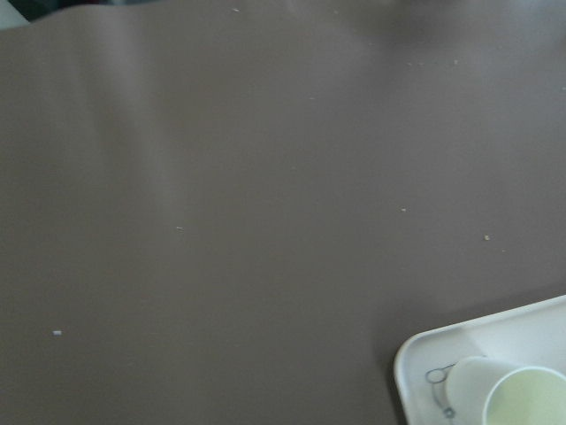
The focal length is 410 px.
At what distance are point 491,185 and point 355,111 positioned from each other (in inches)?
6.09

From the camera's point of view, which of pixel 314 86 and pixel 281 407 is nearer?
pixel 281 407

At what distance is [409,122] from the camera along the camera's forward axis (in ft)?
1.372

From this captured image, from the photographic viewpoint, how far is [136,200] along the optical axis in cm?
40.8

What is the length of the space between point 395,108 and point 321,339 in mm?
242

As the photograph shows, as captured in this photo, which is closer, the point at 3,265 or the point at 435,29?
the point at 3,265

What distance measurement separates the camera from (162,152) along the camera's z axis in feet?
1.357

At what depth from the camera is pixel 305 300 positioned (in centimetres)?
39.9

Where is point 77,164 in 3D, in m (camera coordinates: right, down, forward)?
(-0.206, -0.051, 0.412)

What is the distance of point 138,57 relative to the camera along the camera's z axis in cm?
42.3

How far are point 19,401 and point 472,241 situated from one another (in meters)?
0.464

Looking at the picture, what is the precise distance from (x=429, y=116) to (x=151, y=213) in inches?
11.67

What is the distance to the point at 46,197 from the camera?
0.408 m

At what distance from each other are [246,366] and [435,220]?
232 millimetres

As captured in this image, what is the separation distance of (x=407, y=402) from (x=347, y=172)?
227 millimetres

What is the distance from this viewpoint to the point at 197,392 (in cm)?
39.0

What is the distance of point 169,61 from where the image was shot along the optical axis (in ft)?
1.389

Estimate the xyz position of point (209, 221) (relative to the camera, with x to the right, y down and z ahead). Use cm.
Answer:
(-7.3, 0.7, 40.7)

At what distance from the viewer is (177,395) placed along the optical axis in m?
0.389

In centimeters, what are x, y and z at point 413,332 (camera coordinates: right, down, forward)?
(12.5, 11.3, 39.7)

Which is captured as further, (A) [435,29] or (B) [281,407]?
(A) [435,29]
